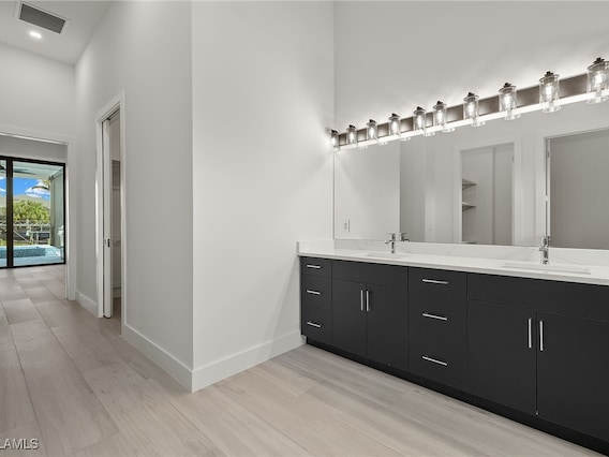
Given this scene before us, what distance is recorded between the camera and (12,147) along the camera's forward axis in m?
6.95

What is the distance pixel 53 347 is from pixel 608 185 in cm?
432

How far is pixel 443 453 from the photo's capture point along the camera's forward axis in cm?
156

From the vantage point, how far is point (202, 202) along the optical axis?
2.18m

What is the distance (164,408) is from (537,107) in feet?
9.86

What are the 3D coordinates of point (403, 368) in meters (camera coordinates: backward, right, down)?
(-2.21, 0.68, 0.96)

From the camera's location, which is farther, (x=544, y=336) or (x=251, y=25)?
(x=251, y=25)

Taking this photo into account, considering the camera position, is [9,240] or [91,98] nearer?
[91,98]

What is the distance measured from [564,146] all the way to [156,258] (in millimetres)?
2954

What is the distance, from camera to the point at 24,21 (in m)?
3.54

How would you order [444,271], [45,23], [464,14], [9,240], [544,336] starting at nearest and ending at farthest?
[544,336], [444,271], [464,14], [45,23], [9,240]

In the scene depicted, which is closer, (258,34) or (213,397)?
(213,397)

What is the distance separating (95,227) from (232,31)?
275 cm

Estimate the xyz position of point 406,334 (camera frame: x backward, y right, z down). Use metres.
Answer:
(-2.20, 0.70, 0.72)

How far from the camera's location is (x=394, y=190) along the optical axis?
288cm

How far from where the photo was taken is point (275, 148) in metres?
2.67

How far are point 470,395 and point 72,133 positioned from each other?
536 cm

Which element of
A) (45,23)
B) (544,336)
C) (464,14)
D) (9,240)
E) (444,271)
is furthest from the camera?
(9,240)

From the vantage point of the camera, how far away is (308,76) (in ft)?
9.77

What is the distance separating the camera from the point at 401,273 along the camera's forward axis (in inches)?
87.2

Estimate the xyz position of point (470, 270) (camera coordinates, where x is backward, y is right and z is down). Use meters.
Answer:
(-1.89, 0.98, 0.25)

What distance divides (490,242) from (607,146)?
85 cm

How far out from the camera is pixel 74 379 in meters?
2.29
